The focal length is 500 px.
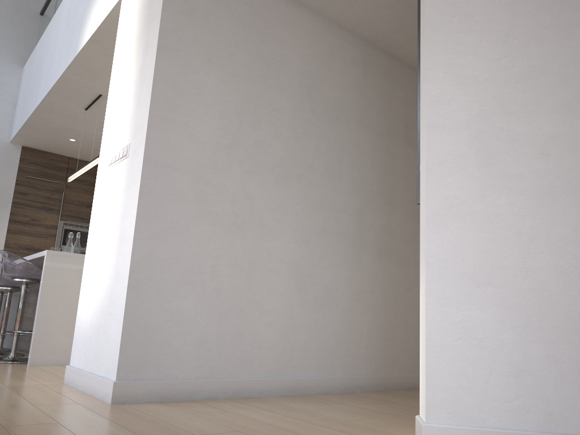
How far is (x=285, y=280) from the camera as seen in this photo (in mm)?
2986

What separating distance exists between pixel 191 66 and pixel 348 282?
1653 mm

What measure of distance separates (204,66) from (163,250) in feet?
3.50

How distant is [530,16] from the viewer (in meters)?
1.96

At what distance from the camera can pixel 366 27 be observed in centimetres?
358

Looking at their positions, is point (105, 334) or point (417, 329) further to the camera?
point (417, 329)

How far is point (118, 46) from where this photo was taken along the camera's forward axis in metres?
3.25

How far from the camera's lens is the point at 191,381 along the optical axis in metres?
2.51

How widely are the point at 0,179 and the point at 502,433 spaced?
21.6 ft

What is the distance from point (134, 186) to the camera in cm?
255

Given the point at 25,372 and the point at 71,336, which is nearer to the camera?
the point at 25,372

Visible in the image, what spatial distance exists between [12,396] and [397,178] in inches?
109

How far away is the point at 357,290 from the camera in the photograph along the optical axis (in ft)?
11.0

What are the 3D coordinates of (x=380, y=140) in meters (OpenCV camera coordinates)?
(0.67, -0.57, 3.70)

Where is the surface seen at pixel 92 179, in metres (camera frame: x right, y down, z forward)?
(-2.80, -0.54, 7.12)

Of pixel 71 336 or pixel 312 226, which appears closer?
pixel 312 226

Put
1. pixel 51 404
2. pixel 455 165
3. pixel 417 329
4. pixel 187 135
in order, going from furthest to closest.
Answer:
pixel 417 329 → pixel 187 135 → pixel 51 404 → pixel 455 165

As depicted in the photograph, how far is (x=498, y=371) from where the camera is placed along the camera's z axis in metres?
1.70

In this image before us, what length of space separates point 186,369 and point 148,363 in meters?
0.20

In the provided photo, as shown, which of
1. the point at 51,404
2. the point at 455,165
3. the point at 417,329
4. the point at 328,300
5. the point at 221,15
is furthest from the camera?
the point at 417,329

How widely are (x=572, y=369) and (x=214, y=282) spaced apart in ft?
5.54

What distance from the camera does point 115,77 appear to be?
3.18 metres

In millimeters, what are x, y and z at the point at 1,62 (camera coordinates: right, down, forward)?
(-3782, -2030, 6583)
